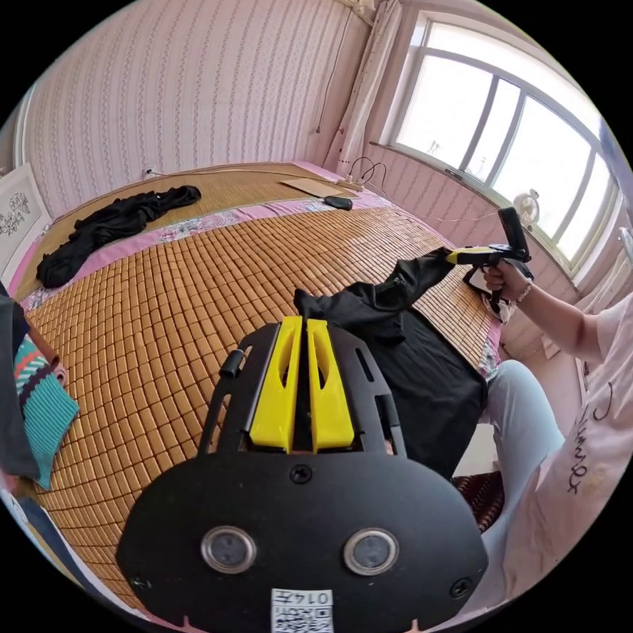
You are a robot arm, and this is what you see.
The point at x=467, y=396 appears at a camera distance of 42.4 centimeters.
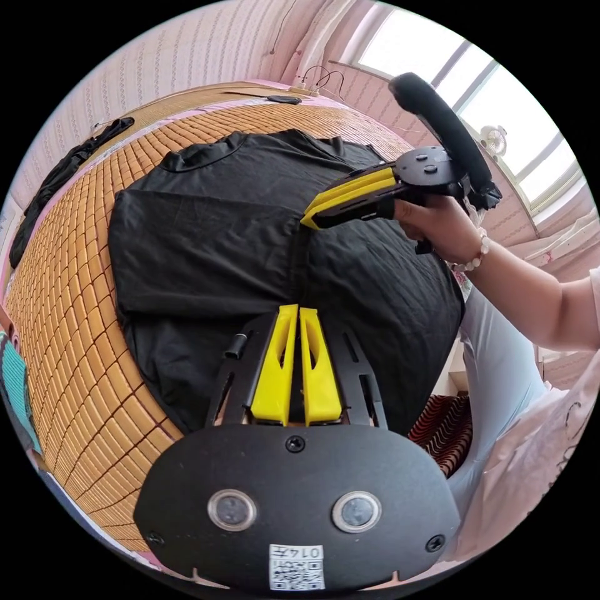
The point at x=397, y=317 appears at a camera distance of 23.0 centimeters.
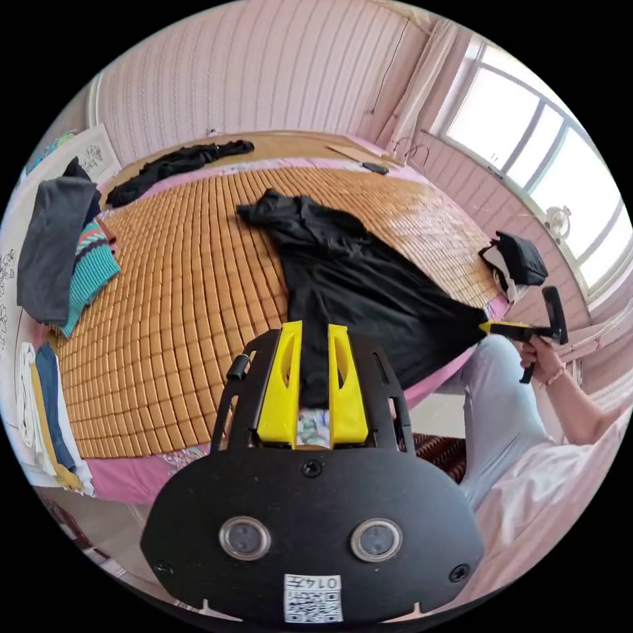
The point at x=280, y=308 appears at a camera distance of 34.9 centimeters.
